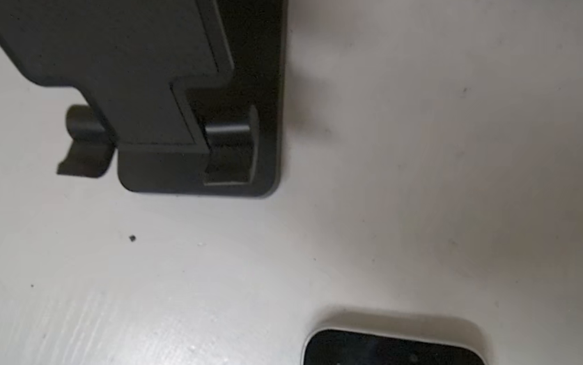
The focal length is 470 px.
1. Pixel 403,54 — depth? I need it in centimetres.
approximately 19 centimetres
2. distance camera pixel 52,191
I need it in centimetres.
approximately 22 centimetres
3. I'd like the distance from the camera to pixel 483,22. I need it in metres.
approximately 0.19 metres
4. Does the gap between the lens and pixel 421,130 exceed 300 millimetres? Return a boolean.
false
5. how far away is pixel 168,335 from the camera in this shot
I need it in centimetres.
approximately 20 centimetres
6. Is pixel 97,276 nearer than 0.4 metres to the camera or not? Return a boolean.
true
